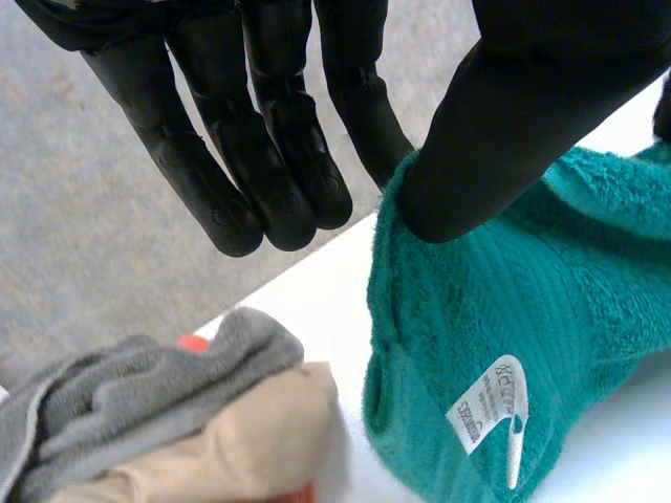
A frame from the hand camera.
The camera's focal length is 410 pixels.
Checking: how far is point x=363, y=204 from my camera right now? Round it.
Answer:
0.79 metres from the camera.
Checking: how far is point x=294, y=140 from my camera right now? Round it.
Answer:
0.13 metres from the camera.
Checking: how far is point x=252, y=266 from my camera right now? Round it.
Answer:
0.72 metres from the camera.
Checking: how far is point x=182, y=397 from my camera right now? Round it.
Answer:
0.28 metres from the camera.
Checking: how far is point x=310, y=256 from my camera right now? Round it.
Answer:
0.74 metres from the camera.
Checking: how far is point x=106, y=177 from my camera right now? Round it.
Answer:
0.60 metres from the camera.
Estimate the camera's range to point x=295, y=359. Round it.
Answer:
0.34 metres.
